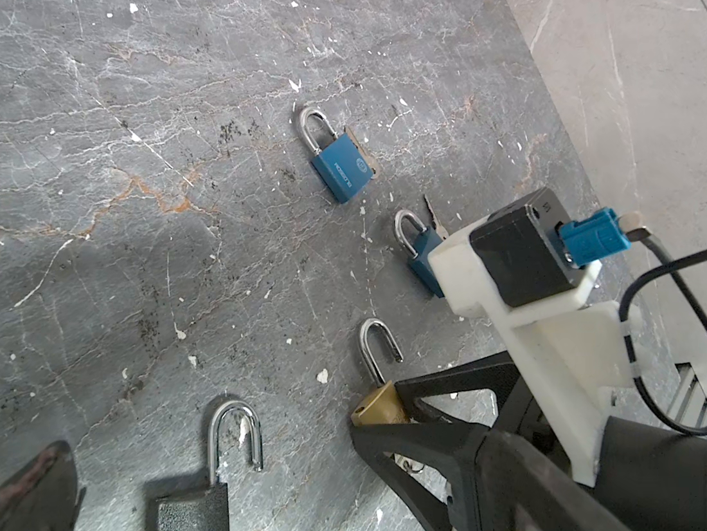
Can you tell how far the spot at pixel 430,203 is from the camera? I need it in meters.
Approximately 0.367 m.
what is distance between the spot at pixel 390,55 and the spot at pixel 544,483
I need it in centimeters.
37.8 cm or so.
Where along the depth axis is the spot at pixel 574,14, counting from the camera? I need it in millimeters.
Looks like 681 mm.
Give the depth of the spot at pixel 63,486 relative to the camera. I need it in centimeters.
Maybe 8.4 cm.
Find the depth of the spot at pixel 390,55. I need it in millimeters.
About 393 mm from the camera.
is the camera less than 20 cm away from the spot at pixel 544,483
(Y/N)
Y
